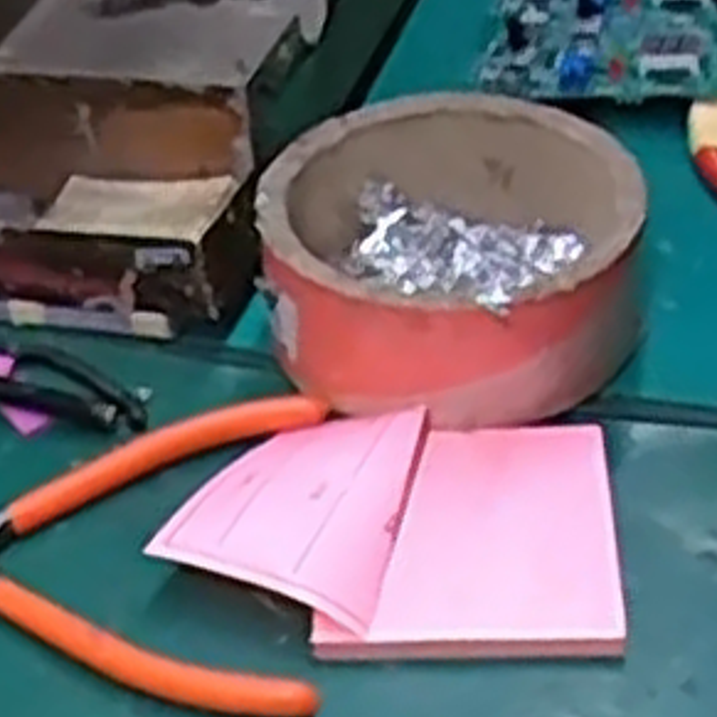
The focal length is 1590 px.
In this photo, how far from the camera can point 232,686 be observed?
0.423m

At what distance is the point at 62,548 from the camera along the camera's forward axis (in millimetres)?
473

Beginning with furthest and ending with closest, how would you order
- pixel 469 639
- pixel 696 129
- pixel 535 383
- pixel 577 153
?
1. pixel 696 129
2. pixel 577 153
3. pixel 535 383
4. pixel 469 639

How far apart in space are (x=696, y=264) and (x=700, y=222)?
26 millimetres

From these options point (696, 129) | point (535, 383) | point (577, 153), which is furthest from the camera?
point (696, 129)

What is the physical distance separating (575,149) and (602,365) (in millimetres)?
82

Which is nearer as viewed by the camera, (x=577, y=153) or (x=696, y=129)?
(x=577, y=153)

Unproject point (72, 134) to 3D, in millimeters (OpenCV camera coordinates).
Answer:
(-98, -76, 555)

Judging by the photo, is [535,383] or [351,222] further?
[351,222]

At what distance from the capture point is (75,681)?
0.438 meters

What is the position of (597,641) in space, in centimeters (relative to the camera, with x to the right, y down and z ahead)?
(6.5, 7.7, 43.0)

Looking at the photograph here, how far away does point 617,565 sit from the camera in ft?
1.481

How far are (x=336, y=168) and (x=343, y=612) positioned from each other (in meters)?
0.178

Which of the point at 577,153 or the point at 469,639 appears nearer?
the point at 469,639

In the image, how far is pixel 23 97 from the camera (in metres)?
0.555

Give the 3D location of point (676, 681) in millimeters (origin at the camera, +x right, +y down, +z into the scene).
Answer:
(86, 88, 427)

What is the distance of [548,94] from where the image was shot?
0.637m

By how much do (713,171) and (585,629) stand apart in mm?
229

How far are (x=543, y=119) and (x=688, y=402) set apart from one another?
0.111 meters

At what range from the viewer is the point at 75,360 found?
0.536 metres

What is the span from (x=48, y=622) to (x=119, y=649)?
2.5 centimetres

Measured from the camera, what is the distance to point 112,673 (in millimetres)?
435

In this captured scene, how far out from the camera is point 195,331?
1.777ft
